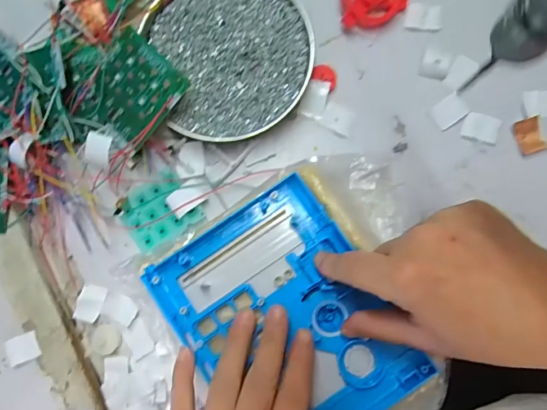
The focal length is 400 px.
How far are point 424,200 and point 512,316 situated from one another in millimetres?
133

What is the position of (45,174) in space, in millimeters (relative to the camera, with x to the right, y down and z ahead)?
(-174, -23, 295)

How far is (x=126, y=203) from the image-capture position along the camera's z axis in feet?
1.015

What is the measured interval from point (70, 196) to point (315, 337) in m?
0.214

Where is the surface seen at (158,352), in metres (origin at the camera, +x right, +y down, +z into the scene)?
(-0.090, 0.116, 0.303)

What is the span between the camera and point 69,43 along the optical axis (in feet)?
1.029

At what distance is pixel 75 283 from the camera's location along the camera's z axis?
0.315 m

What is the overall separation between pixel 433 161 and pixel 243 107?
15.7 centimetres

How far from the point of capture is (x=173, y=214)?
1.018ft

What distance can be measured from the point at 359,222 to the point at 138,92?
197 mm

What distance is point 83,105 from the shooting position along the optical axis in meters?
0.314

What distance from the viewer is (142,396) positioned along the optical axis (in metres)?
0.296

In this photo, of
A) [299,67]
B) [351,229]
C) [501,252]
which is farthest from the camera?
[299,67]

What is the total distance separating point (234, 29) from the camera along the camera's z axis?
31.9cm

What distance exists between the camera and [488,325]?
196 mm

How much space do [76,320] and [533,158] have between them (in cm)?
38.3

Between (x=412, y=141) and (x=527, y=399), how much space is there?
209 mm

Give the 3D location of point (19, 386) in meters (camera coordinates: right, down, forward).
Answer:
(-0.196, 0.141, 0.295)

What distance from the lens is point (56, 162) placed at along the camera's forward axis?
29.8cm

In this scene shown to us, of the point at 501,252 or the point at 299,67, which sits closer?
the point at 501,252

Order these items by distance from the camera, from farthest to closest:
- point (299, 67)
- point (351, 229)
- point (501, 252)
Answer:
point (299, 67) → point (351, 229) → point (501, 252)

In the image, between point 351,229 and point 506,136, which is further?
point 506,136
